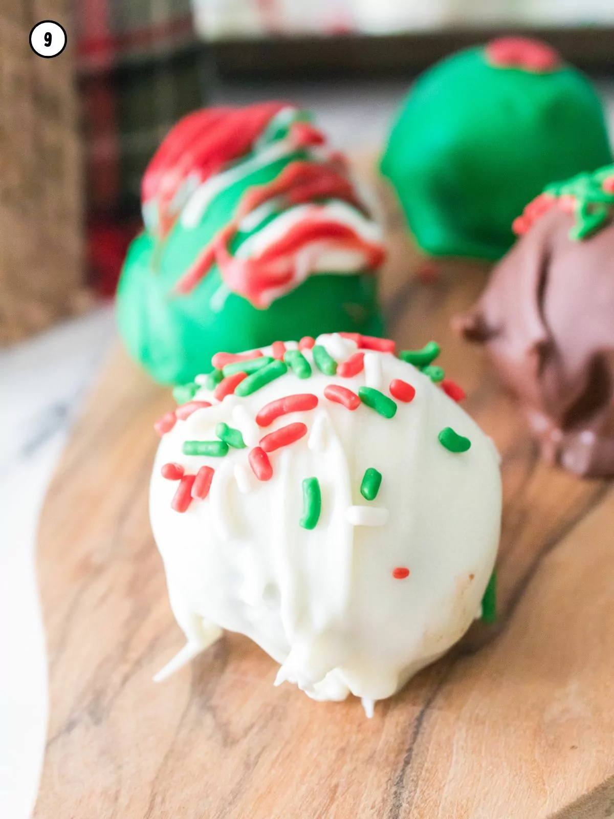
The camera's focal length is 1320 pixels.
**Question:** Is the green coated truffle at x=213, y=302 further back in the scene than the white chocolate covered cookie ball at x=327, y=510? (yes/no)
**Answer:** yes

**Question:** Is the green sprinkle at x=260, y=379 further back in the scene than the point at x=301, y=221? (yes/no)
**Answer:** no

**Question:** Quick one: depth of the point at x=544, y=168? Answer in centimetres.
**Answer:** I'd estimate 18.0 cm.

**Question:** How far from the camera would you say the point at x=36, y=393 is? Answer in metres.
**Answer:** About 0.182 m from the camera.

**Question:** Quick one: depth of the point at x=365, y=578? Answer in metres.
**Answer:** Approximately 0.126 m.

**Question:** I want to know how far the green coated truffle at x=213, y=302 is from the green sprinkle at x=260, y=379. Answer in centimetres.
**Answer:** Somewhere around 3.0 cm.

